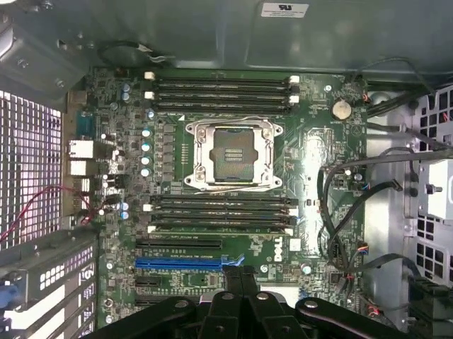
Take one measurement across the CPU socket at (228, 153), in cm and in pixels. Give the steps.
True size ≈ 8.4 cm
Opposite edges: (194, 153), (273, 154)
Size in the image = √((273 - 194)² + (154 - 153)²) = 79 px
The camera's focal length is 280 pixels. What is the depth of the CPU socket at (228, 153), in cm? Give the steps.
Depth = focal length · true size / size in the image = 280 · 8.4 / 79 = 29.8 cm
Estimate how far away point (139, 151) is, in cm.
29.8
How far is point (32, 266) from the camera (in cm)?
19.6
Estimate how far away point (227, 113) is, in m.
0.30
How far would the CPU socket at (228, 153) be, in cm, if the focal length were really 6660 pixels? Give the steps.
Depth = focal length · true size / size in the image = 6660 · 8.4 / 79 = 708.2 cm
